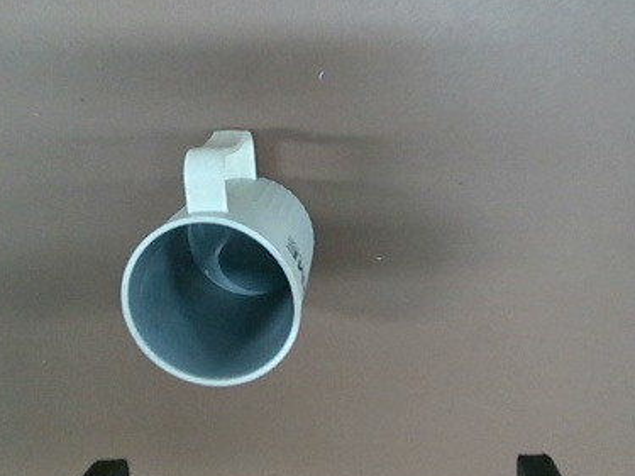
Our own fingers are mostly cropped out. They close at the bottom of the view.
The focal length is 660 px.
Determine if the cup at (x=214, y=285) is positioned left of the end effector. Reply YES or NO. YES
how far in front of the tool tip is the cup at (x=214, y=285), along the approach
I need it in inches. 9.3 in
